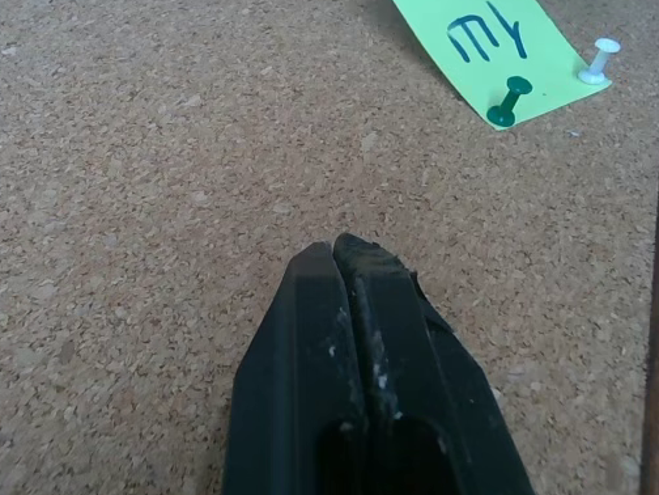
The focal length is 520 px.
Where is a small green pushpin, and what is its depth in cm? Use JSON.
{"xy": [501, 115], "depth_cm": 14.2}
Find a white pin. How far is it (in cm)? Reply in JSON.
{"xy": [595, 73], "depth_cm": 15.5}
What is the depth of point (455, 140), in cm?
13.6
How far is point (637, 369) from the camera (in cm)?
9.6
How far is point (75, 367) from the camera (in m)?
0.091
